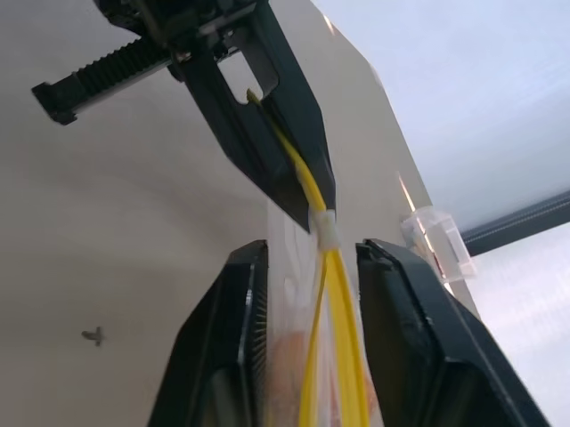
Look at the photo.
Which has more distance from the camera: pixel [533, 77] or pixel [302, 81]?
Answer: pixel [533, 77]
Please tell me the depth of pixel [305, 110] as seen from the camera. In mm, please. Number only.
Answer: 116
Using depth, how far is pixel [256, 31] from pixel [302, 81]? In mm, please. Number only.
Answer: 22
